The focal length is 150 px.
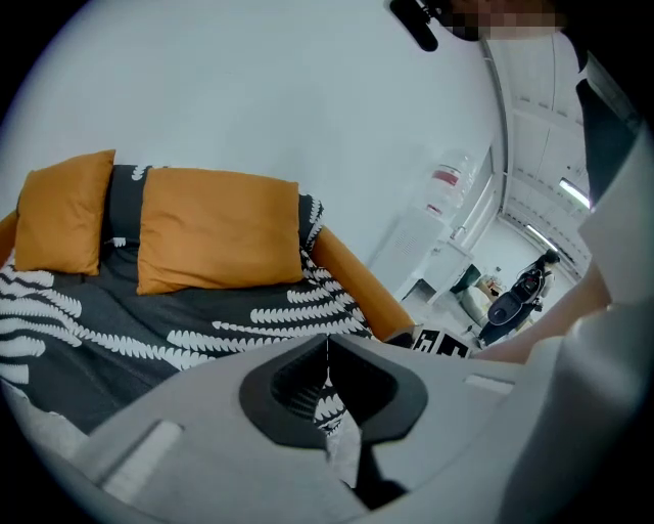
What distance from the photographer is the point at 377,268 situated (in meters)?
1.208

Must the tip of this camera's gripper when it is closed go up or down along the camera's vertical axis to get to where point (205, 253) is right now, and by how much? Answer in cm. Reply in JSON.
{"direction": "up", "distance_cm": 7.3}

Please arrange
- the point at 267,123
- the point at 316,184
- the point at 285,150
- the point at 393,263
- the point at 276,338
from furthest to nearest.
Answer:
the point at 393,263, the point at 316,184, the point at 285,150, the point at 267,123, the point at 276,338

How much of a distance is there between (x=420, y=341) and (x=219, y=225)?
555 mm

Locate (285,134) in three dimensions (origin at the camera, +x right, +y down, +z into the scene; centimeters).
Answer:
(-15.7, -46.7, 47.2)

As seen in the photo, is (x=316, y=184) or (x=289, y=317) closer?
(x=289, y=317)

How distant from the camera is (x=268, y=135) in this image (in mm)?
446

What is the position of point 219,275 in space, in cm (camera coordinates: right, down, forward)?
(-31.0, 4.5, 38.7)

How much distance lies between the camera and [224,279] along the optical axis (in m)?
0.397

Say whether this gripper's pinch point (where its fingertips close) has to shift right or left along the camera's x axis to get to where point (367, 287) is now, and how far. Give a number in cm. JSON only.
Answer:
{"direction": "right", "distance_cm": 12.1}

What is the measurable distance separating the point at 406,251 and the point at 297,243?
78.9 cm

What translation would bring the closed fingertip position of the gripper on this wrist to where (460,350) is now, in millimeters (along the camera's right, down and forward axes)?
(187, 80, 56)

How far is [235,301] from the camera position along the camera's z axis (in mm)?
390

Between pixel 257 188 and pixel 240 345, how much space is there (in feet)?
1.536

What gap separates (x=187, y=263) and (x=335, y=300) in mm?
457

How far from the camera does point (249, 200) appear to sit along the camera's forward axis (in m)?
0.452

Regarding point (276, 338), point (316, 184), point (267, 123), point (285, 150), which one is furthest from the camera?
point (316, 184)

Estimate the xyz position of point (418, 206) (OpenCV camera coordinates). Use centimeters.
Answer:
(60.1, -35.8, 91.1)

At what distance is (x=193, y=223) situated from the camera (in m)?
0.351

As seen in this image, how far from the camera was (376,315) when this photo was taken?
43.2cm

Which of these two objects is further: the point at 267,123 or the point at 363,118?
the point at 363,118

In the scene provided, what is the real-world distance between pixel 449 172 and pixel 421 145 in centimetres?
26.5

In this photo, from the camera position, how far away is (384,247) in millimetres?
1136

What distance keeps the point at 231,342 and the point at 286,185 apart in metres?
0.532

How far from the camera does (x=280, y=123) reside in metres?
0.437

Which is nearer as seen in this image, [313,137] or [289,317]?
[289,317]

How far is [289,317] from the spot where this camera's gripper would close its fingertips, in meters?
0.336
